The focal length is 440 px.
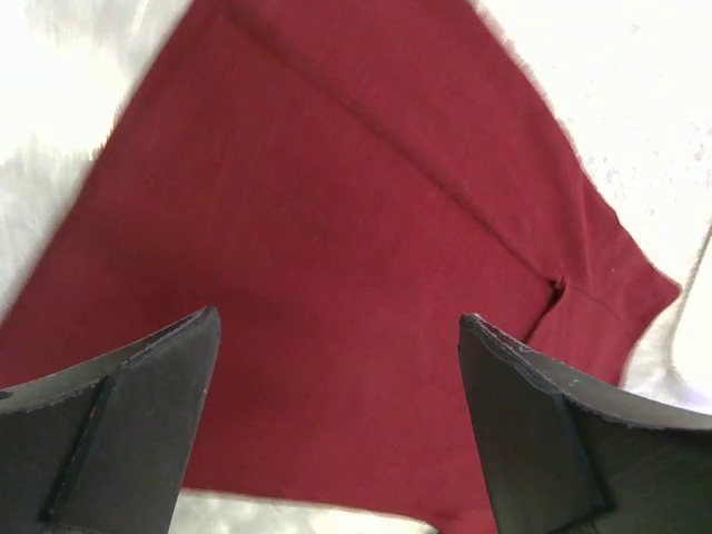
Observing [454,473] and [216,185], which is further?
[454,473]

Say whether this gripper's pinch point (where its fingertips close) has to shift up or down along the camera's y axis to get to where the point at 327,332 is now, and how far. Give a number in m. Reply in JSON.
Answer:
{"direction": "down", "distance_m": 0.022}

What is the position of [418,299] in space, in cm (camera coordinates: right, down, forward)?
(4.7, 2.2, 31.6)

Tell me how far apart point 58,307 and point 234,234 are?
0.086m

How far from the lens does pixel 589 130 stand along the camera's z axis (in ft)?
1.349

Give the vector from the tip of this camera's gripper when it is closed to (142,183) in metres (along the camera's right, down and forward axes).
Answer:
(-0.092, -0.058, 0.051)

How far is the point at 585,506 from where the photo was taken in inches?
2.67

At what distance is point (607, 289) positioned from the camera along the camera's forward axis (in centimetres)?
48.0

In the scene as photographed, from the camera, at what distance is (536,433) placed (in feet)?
0.278

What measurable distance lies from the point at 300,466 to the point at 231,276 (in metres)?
0.139

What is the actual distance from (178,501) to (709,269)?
30.87 inches

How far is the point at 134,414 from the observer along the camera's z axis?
9.3cm

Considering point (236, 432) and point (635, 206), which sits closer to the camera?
point (236, 432)

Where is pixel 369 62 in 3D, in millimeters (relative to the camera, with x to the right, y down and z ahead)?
(9, -122, 256)

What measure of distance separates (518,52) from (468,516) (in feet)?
1.346

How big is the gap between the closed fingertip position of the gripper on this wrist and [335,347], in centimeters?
13.6

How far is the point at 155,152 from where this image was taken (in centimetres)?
20.1

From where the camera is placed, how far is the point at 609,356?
1.695 ft

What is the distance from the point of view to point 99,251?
0.641 ft

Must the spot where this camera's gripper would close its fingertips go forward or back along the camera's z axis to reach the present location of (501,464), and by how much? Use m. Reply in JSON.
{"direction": "back", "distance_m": 0.044}

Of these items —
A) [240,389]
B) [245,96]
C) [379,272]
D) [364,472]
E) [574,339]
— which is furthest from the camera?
[574,339]

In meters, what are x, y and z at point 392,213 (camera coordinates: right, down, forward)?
(0.025, -0.038, 0.288)

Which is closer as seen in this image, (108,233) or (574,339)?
(108,233)

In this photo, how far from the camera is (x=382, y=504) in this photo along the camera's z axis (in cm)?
33.8

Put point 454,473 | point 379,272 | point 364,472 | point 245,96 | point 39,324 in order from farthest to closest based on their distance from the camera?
point 454,473 → point 364,472 → point 379,272 → point 245,96 → point 39,324

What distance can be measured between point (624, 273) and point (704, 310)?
0.328m
